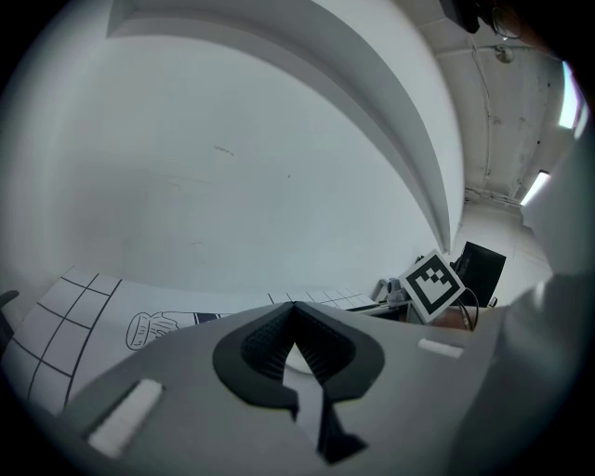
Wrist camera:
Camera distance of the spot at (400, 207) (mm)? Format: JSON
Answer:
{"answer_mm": 659}
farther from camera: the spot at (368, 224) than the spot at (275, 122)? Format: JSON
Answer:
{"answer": true}
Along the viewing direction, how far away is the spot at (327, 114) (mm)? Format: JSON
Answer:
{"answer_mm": 335}
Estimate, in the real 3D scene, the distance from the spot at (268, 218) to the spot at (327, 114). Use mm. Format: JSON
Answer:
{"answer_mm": 359}
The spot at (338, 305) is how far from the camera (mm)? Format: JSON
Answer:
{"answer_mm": 369}
